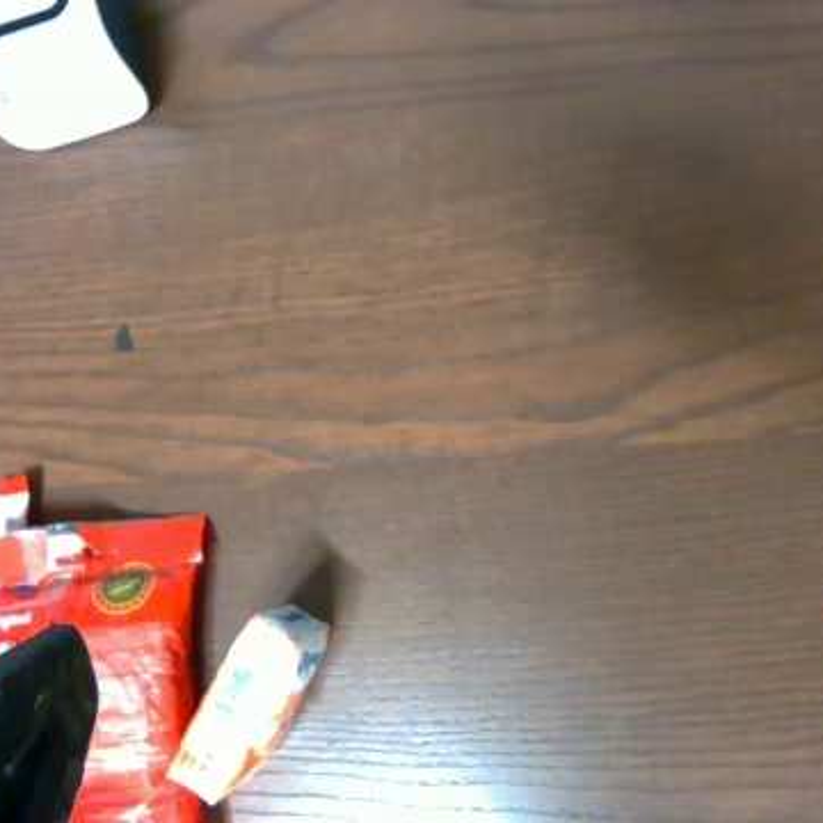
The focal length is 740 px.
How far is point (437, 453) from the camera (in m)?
0.359
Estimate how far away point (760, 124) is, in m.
0.366
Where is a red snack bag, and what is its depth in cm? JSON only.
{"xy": [92, 574], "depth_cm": 35.4}
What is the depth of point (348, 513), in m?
0.361
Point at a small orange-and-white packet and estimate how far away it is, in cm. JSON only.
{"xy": [264, 675], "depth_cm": 30.2}
